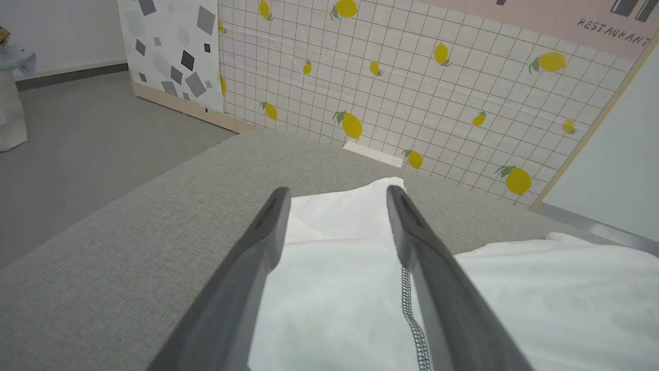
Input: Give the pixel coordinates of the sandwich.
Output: not found
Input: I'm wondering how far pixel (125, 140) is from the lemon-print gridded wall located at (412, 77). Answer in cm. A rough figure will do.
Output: 110 centimeters
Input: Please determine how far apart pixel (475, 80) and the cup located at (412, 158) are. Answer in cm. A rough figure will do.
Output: no cup in view
